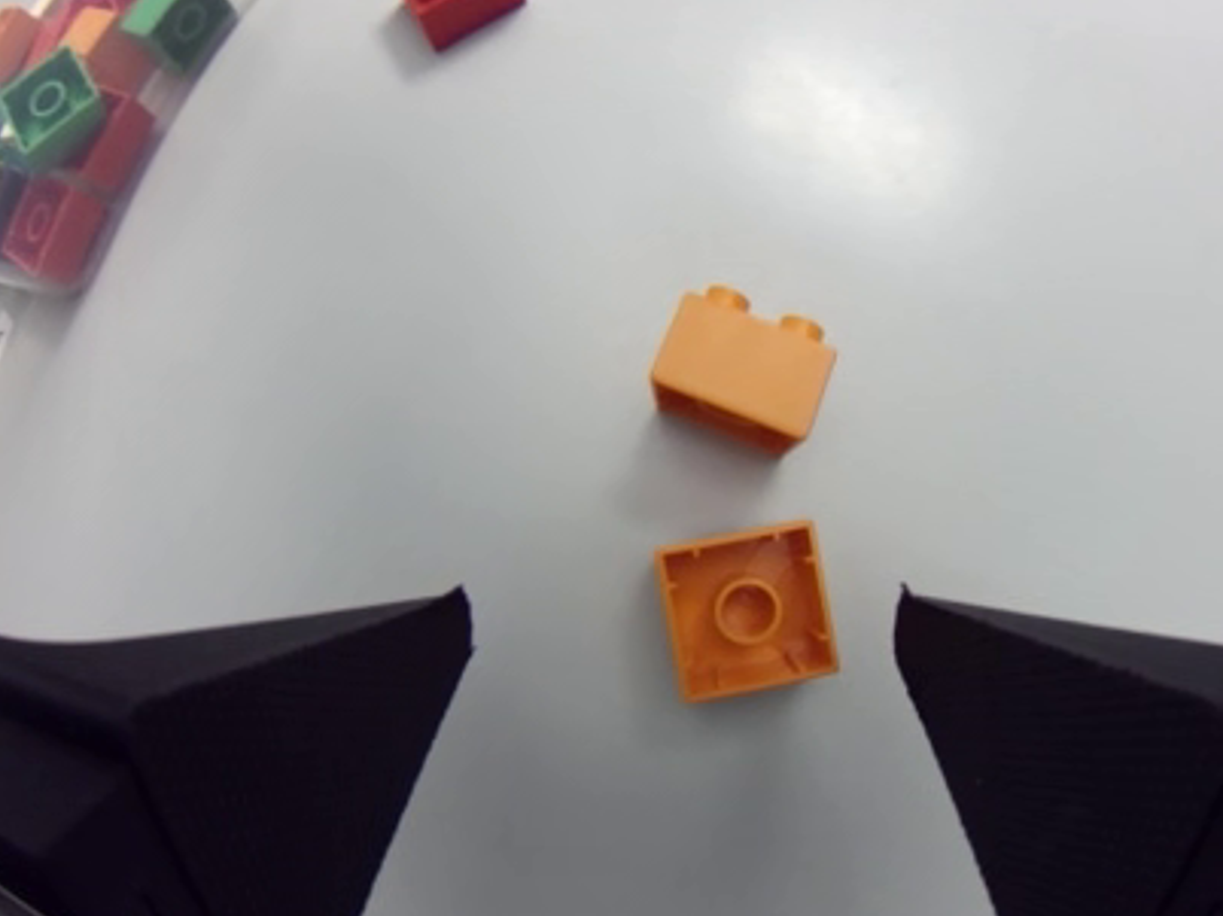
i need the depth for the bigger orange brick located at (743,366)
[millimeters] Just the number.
128
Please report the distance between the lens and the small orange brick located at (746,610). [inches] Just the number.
5.4
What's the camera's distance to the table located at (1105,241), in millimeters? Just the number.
163
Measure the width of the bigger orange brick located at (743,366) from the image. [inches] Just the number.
0.8
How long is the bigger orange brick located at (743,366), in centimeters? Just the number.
3.1
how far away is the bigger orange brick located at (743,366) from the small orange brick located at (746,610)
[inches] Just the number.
1.9
